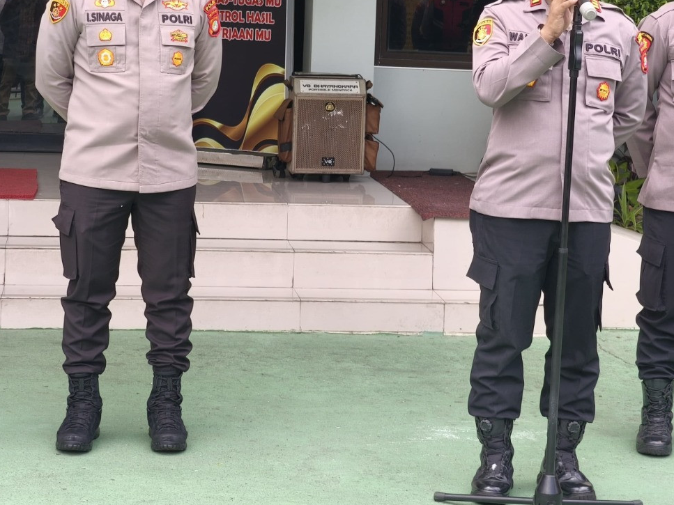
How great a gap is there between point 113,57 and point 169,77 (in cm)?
18

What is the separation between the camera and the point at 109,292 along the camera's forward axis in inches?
157

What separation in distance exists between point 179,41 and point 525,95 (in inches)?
44.5

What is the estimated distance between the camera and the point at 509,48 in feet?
11.5

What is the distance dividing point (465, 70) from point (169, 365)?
4.38 m

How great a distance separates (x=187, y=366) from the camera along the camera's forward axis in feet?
13.4

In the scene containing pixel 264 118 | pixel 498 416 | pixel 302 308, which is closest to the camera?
pixel 498 416

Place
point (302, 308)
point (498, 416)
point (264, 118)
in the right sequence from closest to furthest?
point (498, 416), point (302, 308), point (264, 118)

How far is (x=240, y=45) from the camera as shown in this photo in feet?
25.4

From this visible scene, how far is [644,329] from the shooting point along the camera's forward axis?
13.8 feet

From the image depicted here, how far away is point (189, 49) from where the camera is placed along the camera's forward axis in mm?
3960

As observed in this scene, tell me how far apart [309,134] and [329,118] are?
0.51 feet

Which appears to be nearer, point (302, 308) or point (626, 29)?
point (626, 29)

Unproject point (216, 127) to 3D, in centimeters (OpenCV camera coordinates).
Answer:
(-75, -78, 777)

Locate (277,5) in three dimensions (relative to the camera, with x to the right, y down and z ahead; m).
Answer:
(-0.37, -1.54, 7.72)

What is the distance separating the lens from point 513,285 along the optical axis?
3.52 metres

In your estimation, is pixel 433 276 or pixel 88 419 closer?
pixel 88 419

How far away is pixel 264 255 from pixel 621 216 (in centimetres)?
185

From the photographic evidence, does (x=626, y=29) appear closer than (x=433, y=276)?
Yes

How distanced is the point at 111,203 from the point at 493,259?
1.21 m

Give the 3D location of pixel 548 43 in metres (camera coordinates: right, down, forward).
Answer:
(0.56, -0.55, 3.25)

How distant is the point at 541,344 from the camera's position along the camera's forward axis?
5.52 metres

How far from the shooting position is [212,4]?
13.5 ft
